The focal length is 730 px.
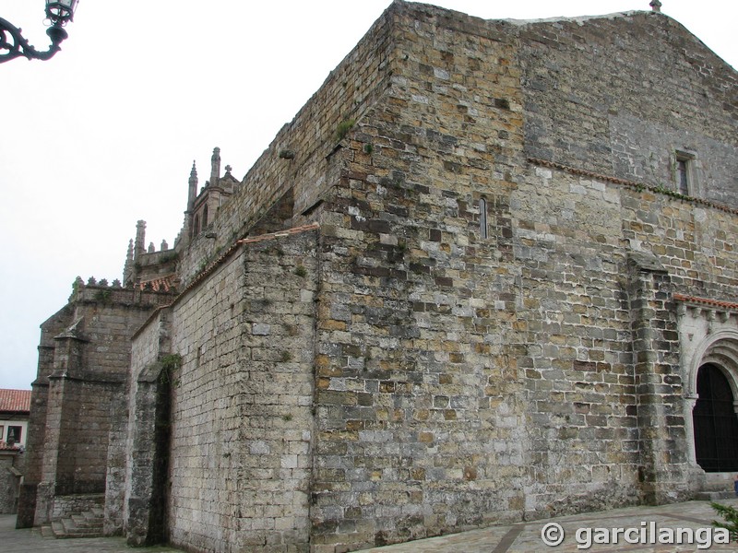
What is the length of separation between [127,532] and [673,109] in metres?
13.8

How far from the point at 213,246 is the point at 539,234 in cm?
1074

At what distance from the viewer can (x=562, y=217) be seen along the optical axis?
1305cm

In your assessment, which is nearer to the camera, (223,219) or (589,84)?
(589,84)

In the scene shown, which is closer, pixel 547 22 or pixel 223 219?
pixel 547 22

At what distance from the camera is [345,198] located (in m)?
11.1

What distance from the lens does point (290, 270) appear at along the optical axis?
1064 centimetres

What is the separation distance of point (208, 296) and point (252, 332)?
2.40 metres

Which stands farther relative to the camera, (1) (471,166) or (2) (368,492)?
(1) (471,166)

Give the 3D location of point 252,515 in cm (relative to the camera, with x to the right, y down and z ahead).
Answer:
(-154, 315, 967)

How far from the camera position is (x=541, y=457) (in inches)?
460

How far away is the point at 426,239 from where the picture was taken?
1162cm

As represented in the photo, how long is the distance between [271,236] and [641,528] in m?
6.33

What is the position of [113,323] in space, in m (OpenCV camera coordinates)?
(-8.14, 1.51, 23.36)

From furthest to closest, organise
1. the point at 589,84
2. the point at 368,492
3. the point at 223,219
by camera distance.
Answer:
the point at 223,219, the point at 589,84, the point at 368,492

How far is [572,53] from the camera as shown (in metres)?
14.3

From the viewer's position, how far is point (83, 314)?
23.0 metres

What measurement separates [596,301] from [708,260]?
343cm

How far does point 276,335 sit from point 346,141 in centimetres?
323

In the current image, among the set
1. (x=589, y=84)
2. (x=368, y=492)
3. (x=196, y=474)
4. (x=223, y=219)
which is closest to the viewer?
(x=368, y=492)

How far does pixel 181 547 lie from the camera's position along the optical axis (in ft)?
41.5

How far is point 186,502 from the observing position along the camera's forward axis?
12484 millimetres

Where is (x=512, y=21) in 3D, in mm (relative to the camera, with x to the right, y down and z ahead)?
(2661, -4732, 13633)
